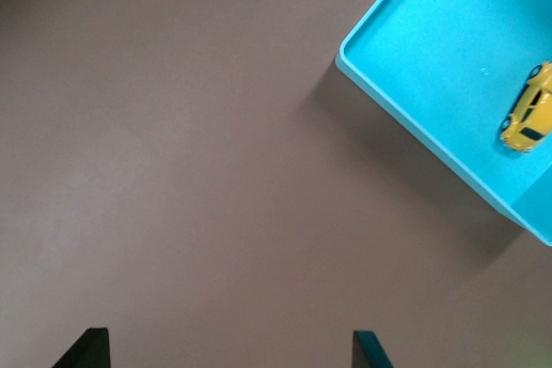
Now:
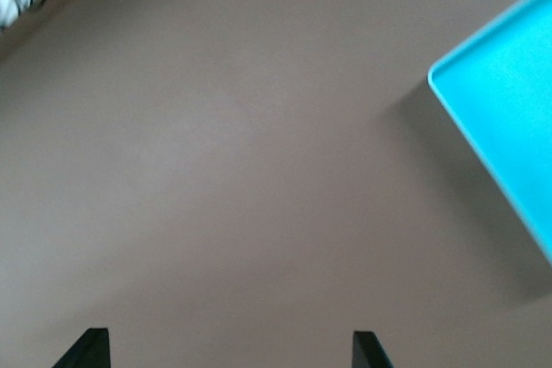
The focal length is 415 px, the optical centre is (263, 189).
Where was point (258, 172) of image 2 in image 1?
[181, 206]
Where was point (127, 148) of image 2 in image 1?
[15, 222]
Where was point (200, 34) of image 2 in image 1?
[71, 68]
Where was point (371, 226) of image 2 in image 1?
[319, 231]
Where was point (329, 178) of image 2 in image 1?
[261, 192]
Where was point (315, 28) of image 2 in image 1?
[202, 33]
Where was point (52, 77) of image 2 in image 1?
out of view
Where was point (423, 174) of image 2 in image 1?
[357, 161]
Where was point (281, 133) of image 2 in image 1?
[195, 157]
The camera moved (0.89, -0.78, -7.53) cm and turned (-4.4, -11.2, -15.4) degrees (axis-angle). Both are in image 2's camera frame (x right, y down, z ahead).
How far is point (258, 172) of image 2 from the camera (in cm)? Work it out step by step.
In image 1: (181, 206)
Lens distortion: small
Corrected for the turn = (181, 206) rotated by (4.4, 11.2, 15.4) degrees = (265, 163)
Shift in y = 163 - 172 = -9 px, too small to triangulate
Depth by eye ~ 61.8 cm
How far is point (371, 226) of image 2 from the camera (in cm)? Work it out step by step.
In image 1: (319, 231)
Lens distortion: small
Corrected for the turn = (319, 231) rotated by (4.4, 11.2, 15.4) degrees = (394, 225)
Shift in x = 394 - 371 = 23 px
Pixels from centre = 394 - 263 = 131 px
Depth = (focal length * move right - pixels from centre * move ahead) / shift = (415 * 0.89 - 131 * (-7.53)) / 23 = (369.35 - (-986.43)) / 23 = 1355.78 / 23 = 58.9 cm
